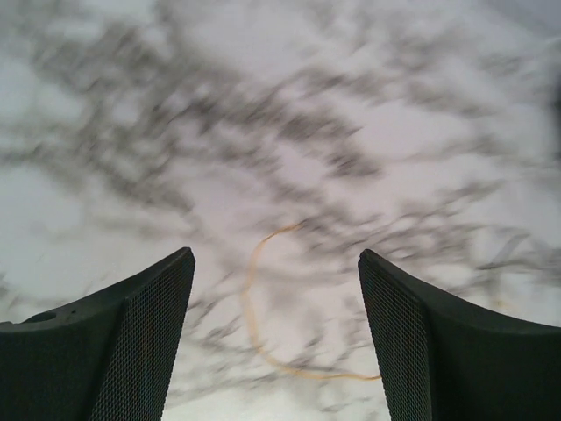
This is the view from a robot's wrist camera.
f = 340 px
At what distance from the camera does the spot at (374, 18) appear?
About 39.3 cm
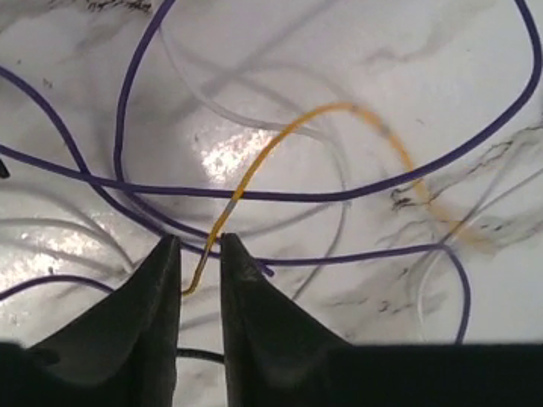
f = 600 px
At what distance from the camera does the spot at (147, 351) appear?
About 7.7 cm
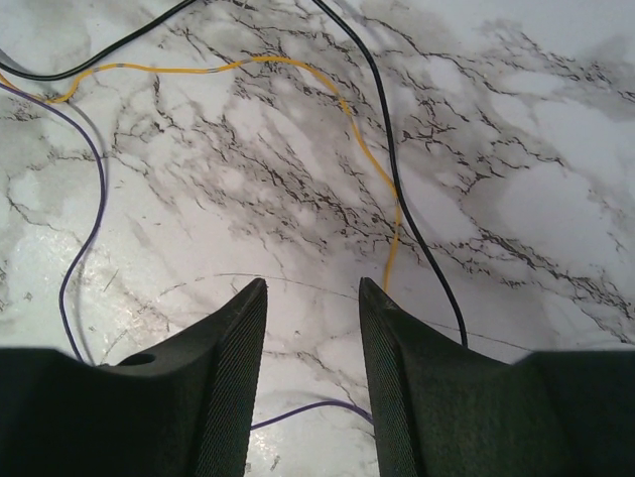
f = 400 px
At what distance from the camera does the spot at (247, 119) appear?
About 19.9 cm
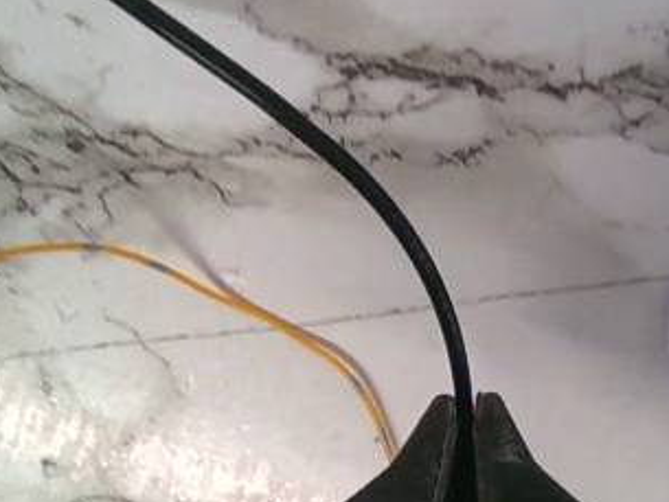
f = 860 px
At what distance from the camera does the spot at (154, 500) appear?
About 19.3 cm
